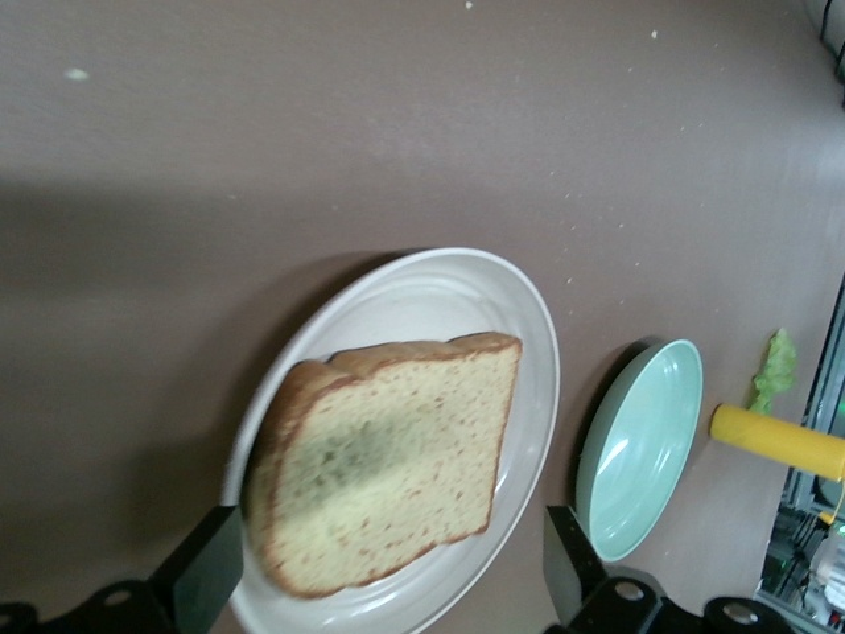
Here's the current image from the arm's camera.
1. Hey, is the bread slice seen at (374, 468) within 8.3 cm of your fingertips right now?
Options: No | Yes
Yes
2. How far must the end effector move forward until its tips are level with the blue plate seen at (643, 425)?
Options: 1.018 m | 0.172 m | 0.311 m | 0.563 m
0.311 m
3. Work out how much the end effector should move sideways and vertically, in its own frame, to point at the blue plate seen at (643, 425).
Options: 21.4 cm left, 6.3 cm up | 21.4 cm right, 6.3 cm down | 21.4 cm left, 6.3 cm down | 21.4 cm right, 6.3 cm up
21.4 cm right, 6.3 cm down
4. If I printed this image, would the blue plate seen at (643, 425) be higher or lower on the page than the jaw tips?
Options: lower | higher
higher
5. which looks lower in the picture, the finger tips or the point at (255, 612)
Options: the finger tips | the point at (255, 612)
the point at (255, 612)
